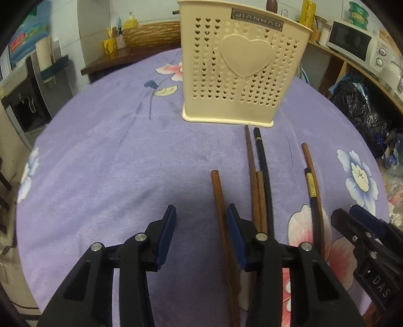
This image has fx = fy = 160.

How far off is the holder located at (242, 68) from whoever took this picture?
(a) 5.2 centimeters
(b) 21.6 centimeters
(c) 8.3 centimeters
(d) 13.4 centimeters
(d) 13.4 centimeters
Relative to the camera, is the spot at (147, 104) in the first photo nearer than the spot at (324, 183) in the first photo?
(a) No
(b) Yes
(a) No
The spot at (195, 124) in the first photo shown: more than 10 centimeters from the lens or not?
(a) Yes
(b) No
(a) Yes
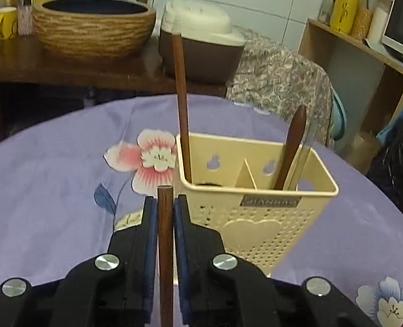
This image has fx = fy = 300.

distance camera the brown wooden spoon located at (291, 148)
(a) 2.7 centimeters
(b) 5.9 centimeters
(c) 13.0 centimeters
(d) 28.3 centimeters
(d) 28.3 centimeters
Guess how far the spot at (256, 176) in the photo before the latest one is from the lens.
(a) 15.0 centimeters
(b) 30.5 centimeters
(a) 15.0 centimeters
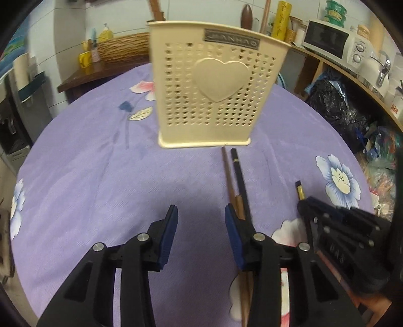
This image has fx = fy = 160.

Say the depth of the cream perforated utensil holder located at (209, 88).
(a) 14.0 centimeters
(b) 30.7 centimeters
(a) 14.0 centimeters
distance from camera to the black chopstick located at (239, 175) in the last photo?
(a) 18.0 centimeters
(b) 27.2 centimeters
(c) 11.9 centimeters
(a) 18.0 centimeters
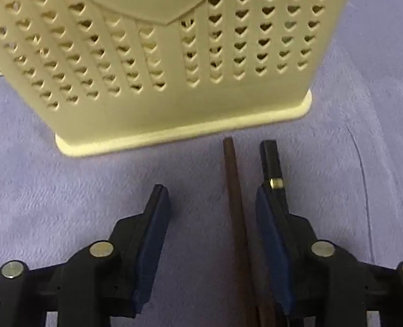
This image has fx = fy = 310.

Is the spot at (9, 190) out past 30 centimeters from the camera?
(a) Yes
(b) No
(b) No
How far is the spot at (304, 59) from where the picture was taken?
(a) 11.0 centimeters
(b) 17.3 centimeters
(a) 11.0 centimeters
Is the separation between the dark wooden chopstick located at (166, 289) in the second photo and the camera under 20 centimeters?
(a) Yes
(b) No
(a) Yes
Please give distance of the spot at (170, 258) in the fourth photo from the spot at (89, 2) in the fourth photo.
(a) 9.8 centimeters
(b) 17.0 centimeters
(a) 9.8 centimeters
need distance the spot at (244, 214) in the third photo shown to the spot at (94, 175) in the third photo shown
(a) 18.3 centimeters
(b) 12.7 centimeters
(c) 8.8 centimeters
(a) 18.3 centimeters
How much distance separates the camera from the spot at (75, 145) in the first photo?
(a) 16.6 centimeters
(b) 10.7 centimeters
(a) 16.6 centimeters
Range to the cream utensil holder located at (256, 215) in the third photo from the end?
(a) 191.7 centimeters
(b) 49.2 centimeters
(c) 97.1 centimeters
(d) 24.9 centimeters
(d) 24.9 centimeters
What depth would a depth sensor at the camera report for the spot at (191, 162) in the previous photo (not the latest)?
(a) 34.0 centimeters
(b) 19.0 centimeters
(b) 19.0 centimeters
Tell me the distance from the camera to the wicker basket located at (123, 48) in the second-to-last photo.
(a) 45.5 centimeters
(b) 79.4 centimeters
(a) 45.5 centimeters
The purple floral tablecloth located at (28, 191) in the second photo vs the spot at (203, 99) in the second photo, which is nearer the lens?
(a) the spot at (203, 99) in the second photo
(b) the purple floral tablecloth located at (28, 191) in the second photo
(b) the purple floral tablecloth located at (28, 191) in the second photo
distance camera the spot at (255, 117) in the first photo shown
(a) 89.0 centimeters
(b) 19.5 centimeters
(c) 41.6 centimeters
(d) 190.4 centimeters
(b) 19.5 centimeters
